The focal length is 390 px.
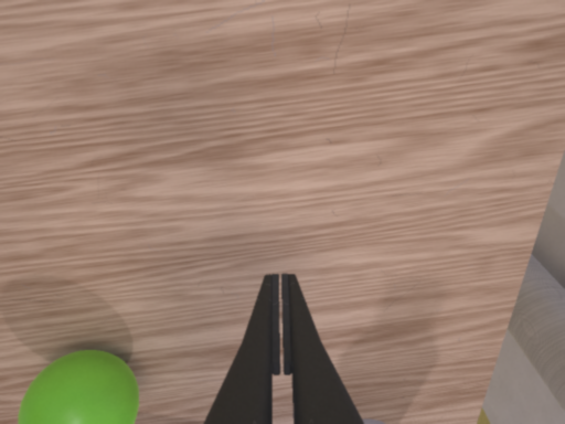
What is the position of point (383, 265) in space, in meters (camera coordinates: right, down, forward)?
(0.062, 0.033, 0.242)

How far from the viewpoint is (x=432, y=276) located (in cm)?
25.0

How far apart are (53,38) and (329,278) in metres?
0.187

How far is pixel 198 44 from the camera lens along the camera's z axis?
0.541 feet

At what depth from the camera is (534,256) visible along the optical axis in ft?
1.950

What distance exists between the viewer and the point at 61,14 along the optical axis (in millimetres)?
155

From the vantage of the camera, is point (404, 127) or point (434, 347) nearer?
point (404, 127)

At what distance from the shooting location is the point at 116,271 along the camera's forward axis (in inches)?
9.02

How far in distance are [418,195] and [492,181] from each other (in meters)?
0.040

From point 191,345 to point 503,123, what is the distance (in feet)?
0.762

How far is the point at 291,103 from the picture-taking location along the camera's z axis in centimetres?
18.2

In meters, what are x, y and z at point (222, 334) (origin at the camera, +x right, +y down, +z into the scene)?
(-0.041, 0.083, 0.266)

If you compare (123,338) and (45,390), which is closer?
(45,390)

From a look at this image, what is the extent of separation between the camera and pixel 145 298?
243 millimetres

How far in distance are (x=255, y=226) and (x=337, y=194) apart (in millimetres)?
49

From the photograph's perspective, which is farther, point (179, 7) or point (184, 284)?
point (184, 284)

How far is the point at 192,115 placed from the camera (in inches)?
7.15
